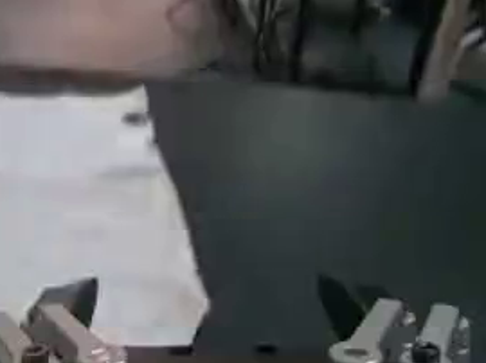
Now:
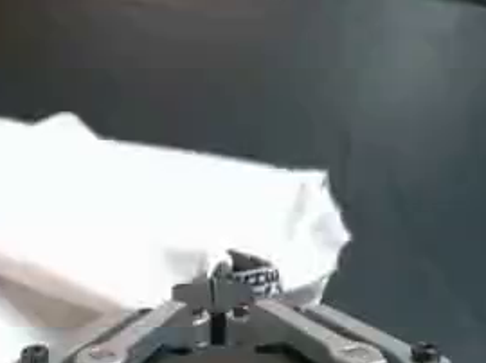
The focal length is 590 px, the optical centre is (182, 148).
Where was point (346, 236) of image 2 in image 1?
[189, 280]
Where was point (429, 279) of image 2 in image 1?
[254, 304]
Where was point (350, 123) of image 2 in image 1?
[195, 193]
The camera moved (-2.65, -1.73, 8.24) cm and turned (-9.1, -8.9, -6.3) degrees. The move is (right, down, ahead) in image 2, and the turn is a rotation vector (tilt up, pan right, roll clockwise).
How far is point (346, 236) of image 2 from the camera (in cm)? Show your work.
Same point in image 1: (189, 280)
Lens distortion: small
With the camera's turn undone = (189, 280) rotated by (9.1, 8.9, 6.3) degrees = (271, 190)
Shift in x = 271 - 346 = -75 px
Pixels from centre = 271 - 182 = 89 px
Depth = (focal length * move right - pixels from centre * move ahead) / shift = (590 * (-2.65) - 89 * 8.24) / (-75) = (-1563.5 - 733.36) / (-75) = -2296.86 / (-75) = 30.6 cm
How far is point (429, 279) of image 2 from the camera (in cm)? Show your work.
Same point in image 1: (254, 304)
Lens distortion: small
With the camera's turn undone = (254, 304) rotated by (9.1, 8.9, 6.3) degrees = (333, 222)
Shift in x = 333 - 429 = -96 px
Pixels from centre = 333 - 182 = 151 px
Depth = (focal length * move right - pixels from centre * move ahead) / shift = (590 * (-2.65) - 151 * 8.24) / (-96) = (-1563.5 - 1244.24) / (-96) = -2807.74 / (-96) = 29.2 cm
